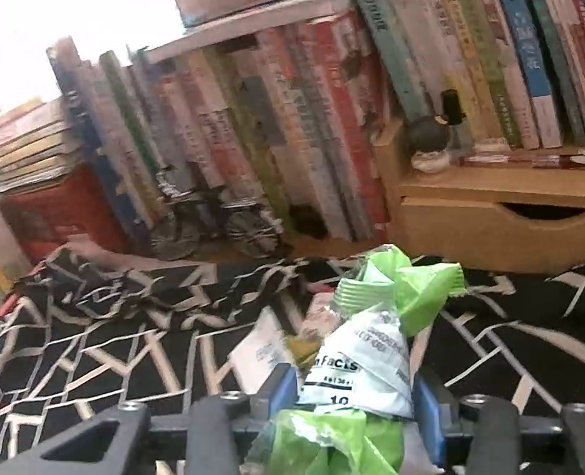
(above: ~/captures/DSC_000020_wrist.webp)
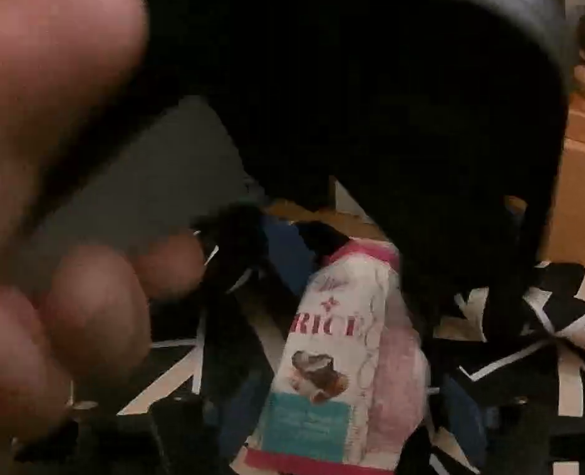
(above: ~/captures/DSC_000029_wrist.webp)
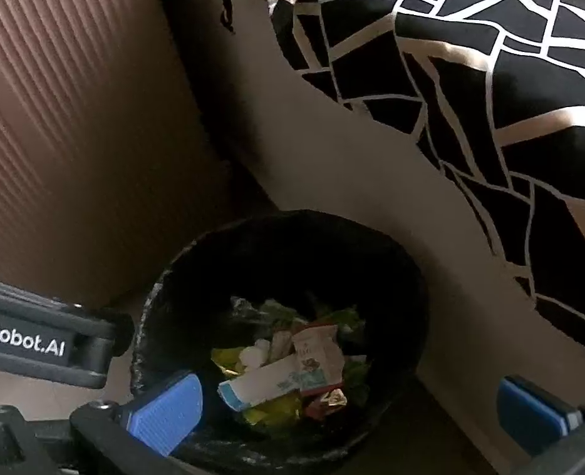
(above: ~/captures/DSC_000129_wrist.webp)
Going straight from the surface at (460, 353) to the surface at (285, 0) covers 39.3 cm.
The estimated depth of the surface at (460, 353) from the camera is 47.7 cm.
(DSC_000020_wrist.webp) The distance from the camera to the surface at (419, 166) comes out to 35.9 cm.
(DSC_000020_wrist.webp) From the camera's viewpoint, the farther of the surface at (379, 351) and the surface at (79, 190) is the surface at (79, 190).
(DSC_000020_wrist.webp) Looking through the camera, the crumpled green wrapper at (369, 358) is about 11.9 cm away.
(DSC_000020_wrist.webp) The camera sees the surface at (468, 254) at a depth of 37.0 cm.
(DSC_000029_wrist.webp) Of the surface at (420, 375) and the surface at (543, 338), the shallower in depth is the surface at (420, 375).
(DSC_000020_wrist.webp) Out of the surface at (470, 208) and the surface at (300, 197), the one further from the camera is the surface at (300, 197).
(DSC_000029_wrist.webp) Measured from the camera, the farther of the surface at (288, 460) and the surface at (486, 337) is the surface at (486, 337).
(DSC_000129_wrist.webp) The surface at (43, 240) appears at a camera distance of 68.5 cm.
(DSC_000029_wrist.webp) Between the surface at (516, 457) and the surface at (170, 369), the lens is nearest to the surface at (516, 457).
